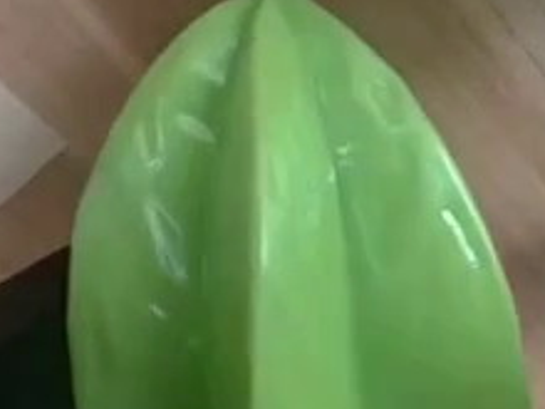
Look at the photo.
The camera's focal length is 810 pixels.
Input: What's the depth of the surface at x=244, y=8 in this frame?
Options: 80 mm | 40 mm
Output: 80 mm
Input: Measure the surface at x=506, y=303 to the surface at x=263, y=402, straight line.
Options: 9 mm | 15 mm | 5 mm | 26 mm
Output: 26 mm
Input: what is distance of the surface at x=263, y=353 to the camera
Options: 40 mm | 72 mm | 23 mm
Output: 72 mm
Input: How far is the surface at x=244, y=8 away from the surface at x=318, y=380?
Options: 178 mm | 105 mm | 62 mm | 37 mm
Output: 37 mm
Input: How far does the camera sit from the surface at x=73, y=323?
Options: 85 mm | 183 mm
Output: 85 mm
